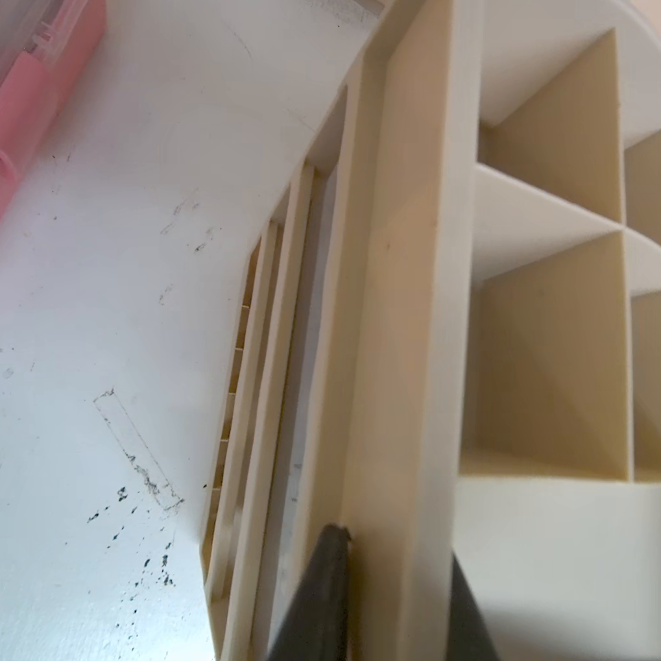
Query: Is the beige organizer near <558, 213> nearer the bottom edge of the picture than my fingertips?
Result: No
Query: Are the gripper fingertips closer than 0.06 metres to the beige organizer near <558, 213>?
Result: No
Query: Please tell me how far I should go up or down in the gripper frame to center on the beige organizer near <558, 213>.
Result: 0.055 metres up
